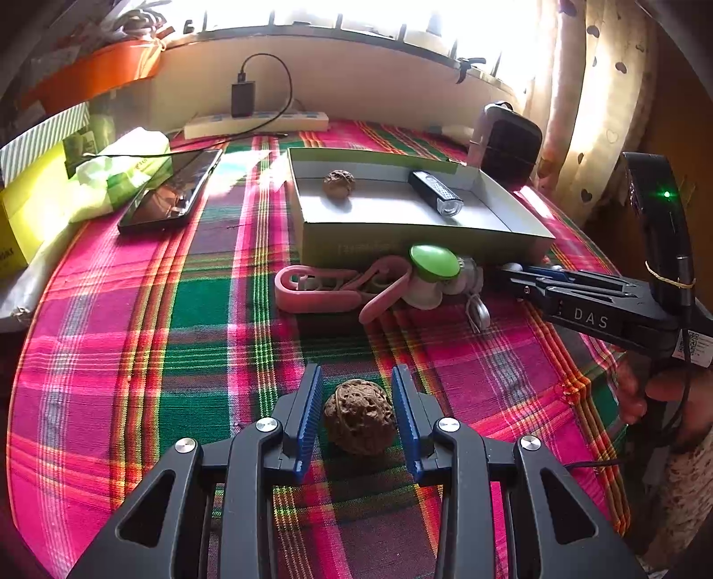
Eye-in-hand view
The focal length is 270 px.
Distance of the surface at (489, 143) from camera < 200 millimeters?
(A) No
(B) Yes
(A) No
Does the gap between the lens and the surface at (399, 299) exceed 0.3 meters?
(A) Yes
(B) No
(B) No
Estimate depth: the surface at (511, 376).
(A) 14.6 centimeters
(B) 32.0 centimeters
(A) 14.6 centimeters
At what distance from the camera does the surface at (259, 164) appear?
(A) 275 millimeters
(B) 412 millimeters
(A) 275 millimeters
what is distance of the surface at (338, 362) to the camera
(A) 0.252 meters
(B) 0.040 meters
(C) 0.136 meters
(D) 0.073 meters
(C) 0.136 meters
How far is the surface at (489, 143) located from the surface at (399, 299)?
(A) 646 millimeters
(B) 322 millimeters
(B) 322 millimeters
